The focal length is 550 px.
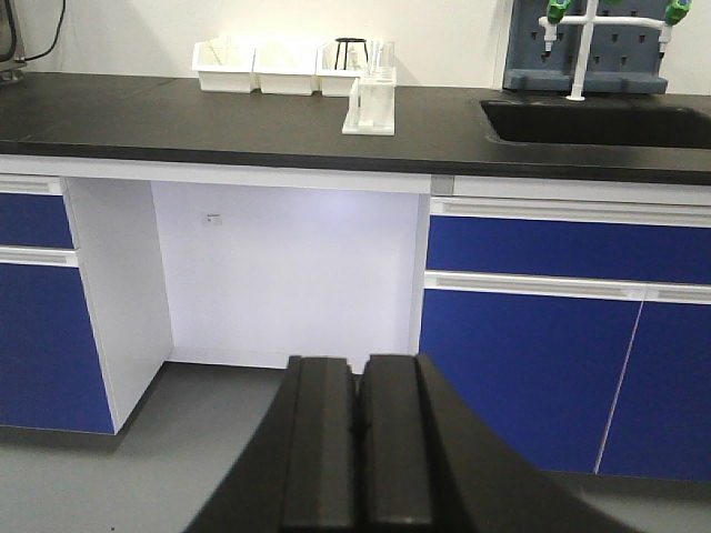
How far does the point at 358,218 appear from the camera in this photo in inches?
52.67

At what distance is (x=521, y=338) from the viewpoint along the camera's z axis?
103.7cm

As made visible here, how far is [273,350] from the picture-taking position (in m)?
1.53

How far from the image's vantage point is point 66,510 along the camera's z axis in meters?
1.15

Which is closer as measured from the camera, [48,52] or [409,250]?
[409,250]

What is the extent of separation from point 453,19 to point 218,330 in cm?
106.4

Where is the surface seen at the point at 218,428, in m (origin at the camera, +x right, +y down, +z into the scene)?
(-0.337, 0.441, 1.362)

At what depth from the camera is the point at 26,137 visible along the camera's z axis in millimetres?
979

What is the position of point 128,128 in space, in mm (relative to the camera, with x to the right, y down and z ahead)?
(-429, -230, 1047)

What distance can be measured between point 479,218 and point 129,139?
2.057 ft

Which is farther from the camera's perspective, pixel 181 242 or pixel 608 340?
pixel 181 242

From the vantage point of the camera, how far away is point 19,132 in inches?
39.74

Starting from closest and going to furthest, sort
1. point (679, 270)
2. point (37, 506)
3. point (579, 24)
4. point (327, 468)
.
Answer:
point (327, 468) → point (679, 270) → point (37, 506) → point (579, 24)

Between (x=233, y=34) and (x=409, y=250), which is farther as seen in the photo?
(x=233, y=34)

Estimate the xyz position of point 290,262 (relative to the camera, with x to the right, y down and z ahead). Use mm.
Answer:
(-166, 34, 1407)

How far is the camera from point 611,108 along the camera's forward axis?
134.5 cm

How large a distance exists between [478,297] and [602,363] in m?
0.28

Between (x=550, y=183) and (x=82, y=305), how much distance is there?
912 millimetres

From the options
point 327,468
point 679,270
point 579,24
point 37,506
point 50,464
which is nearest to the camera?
point 327,468

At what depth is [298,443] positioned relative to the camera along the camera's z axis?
0.09 metres

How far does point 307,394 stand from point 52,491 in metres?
1.36

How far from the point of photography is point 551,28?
1.19 meters

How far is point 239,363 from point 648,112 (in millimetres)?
1243
